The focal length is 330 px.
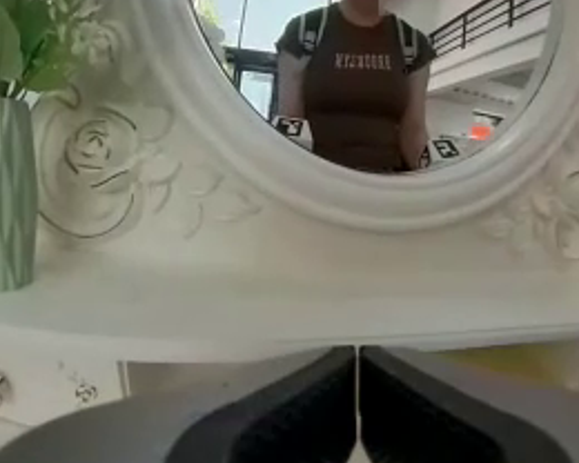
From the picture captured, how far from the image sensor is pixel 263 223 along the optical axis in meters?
0.299

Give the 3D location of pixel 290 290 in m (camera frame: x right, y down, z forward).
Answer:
(0.000, 0.048, 0.276)

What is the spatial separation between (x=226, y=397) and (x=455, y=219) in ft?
0.910

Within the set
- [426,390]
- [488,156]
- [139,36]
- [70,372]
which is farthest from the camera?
[488,156]

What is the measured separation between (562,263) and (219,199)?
39.2 centimetres

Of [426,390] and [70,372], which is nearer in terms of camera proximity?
[426,390]

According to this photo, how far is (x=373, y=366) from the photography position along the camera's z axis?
0.097m

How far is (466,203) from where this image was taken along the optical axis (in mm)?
289

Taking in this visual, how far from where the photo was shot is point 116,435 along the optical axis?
65 mm

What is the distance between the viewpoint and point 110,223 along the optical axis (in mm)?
288

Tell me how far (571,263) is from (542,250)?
0.185 feet

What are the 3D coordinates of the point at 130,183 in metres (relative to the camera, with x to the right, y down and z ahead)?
(-0.136, -0.038, 0.278)

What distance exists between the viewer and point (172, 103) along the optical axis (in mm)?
258

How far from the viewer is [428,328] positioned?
0.220 m

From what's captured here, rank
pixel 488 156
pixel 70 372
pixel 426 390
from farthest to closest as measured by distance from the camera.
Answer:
pixel 488 156, pixel 70 372, pixel 426 390

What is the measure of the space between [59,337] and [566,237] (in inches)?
18.86

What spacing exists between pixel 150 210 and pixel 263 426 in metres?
0.253

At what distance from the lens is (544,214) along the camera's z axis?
30.8 cm

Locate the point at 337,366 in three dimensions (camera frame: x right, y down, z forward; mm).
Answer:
(13, 40, 98)

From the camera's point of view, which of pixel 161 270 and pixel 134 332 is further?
pixel 161 270

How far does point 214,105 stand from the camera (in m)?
0.256

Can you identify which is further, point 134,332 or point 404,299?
point 404,299

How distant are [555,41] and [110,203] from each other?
1.619 feet
